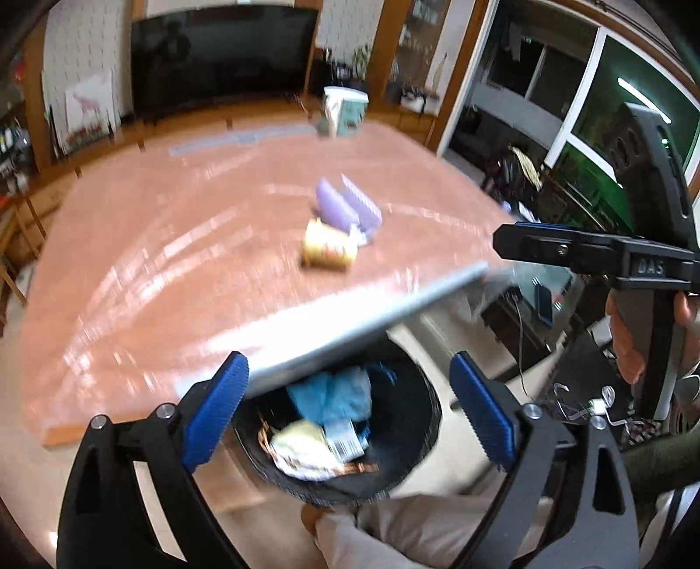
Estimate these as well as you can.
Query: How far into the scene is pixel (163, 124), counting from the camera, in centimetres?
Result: Pixel (163, 124) sits about 115.2 cm away.
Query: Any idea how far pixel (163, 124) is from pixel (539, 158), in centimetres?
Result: 374.0 cm or so.
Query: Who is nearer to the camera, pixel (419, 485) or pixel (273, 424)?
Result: Pixel (273, 424) sits closer.
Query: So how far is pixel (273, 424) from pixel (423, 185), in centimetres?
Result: Estimated: 40.9 cm.
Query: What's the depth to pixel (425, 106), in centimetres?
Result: It's 205.2 cm away.
